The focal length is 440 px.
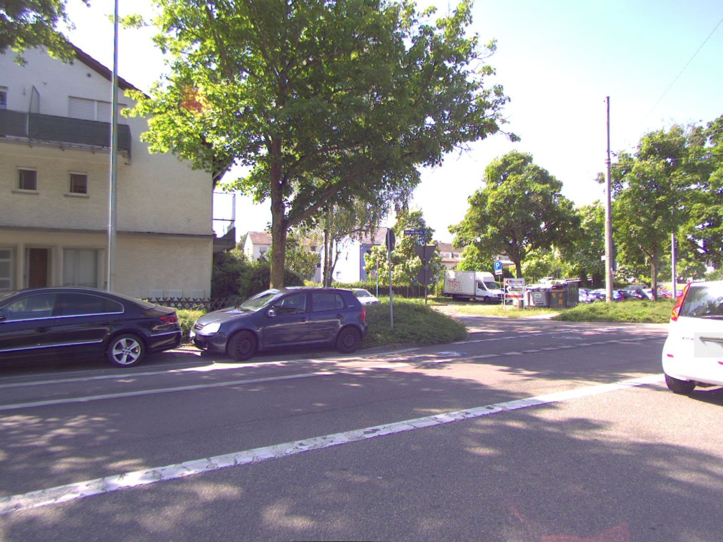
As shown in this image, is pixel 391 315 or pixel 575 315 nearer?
pixel 391 315

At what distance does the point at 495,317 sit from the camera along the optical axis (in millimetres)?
20269

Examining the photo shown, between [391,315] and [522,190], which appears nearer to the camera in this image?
[391,315]

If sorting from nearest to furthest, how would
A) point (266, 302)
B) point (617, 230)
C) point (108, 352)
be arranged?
point (108, 352)
point (266, 302)
point (617, 230)

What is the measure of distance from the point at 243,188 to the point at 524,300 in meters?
21.2

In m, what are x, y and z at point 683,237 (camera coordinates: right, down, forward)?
(22.18, -2.22, 31.91)

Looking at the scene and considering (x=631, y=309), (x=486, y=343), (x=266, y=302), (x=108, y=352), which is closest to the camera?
(x=108, y=352)

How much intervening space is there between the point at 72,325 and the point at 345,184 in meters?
8.57

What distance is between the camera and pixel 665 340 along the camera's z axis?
609 cm

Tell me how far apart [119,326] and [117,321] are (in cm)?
14

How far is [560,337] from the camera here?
41.9 ft

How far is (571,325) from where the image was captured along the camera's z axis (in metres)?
16.1

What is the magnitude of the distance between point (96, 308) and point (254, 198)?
9.55 metres

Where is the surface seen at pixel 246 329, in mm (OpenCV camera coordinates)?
(-2422, 1188, 9222)

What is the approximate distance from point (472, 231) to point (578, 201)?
146 feet

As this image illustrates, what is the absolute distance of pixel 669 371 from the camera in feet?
19.7

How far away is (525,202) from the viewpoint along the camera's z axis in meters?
26.4

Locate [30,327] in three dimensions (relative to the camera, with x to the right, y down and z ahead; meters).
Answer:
(-5.61, 0.91, 7.24)

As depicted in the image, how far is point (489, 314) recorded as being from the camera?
74.1 feet

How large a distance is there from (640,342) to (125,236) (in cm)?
1721

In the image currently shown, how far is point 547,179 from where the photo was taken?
28.4 m

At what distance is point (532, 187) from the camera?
86.4 feet
